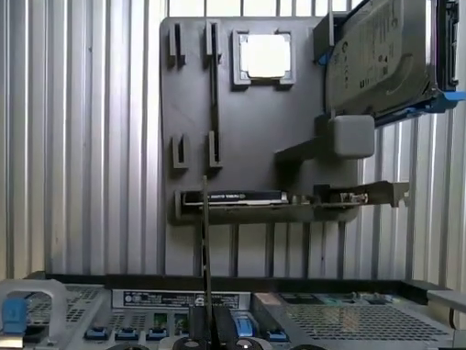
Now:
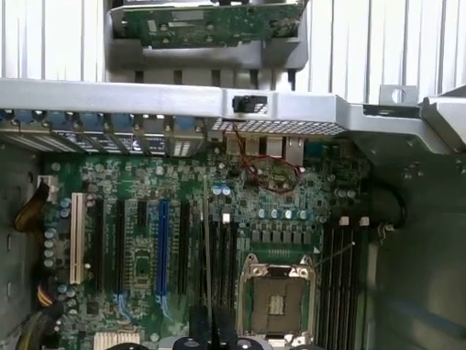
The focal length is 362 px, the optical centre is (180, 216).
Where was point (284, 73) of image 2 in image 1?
[335, 224]
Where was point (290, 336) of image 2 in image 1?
out of view
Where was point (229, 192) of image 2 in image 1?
hidden
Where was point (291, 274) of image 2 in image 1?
out of view
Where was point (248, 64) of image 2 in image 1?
[301, 219]
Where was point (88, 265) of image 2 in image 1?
out of view
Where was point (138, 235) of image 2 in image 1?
out of view
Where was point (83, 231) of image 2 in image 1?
out of view
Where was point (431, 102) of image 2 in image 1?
out of view
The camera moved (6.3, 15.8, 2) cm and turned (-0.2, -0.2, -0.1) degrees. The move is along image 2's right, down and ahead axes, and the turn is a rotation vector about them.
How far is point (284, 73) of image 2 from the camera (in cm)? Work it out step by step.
In image 1: (335, 224)
Lens distortion: small
Corrected for the turn = (335, 224) rotated by (0.2, 0.2, 0.1) degrees = (336, 223)
Disparity in y = 223 - 73 = 150 px
Pixels from centre = 223 - 216 = 7 px
Depth = (focal length · move down - pixels from centre · move ahead) / disparity = (362 · 15.8 - 7 · 2) / 150 = (5719.6 - 14) / 150 = 5705.6 / 150 = 38.0 cm
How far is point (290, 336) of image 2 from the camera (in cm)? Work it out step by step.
In image 1: out of view, so can't triangulate
Depth by eye ≈ 36.4 cm
